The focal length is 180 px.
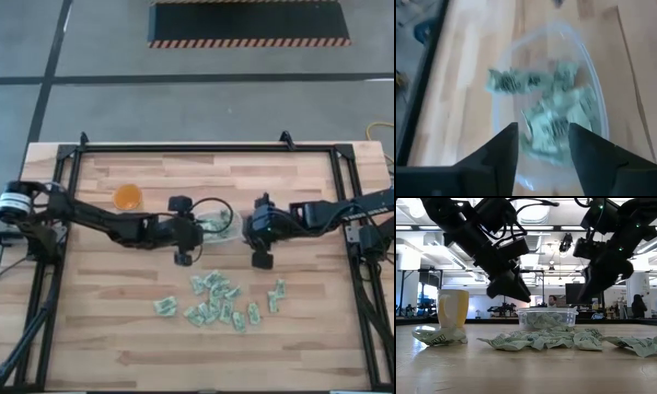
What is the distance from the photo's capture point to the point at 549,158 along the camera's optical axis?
0.145 metres

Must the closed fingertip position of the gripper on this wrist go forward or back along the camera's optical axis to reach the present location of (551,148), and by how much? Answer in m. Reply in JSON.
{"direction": "forward", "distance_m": 0.027}

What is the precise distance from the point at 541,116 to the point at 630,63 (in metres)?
0.099

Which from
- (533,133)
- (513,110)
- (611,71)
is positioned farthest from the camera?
(513,110)

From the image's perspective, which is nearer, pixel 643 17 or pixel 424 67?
pixel 643 17

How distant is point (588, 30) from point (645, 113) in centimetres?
11.1

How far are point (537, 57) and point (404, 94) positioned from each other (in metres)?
2.591

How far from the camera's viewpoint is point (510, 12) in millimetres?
293

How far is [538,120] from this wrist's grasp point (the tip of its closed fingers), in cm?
4.0

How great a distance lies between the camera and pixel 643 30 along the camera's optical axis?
169mm

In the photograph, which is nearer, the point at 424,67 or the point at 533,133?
the point at 533,133

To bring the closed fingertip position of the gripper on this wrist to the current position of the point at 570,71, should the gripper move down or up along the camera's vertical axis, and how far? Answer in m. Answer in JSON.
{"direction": "up", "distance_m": 0.048}

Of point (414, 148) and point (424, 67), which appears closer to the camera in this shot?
point (414, 148)

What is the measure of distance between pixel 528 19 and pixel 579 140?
0.225 meters

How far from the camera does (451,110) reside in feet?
0.932

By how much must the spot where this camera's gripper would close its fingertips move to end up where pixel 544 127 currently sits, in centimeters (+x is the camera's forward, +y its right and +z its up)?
(3.4, 0.3, -0.4)

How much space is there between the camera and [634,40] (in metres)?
0.170

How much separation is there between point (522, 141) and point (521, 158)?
0.138ft

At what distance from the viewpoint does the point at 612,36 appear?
0.602 ft

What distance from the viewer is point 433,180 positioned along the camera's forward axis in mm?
35

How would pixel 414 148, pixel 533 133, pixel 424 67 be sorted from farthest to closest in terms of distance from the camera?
pixel 424 67, pixel 414 148, pixel 533 133

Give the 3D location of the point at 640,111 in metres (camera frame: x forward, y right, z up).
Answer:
(0.147, 0.096, -0.011)

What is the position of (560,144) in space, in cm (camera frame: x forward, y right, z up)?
(13.0, 2.5, -3.4)

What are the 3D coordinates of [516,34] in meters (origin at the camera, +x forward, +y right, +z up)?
(0.266, -0.015, 0.095)

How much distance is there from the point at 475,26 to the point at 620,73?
27.6cm

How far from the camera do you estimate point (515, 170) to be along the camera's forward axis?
9.1 centimetres

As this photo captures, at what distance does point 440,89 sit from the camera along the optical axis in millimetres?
324
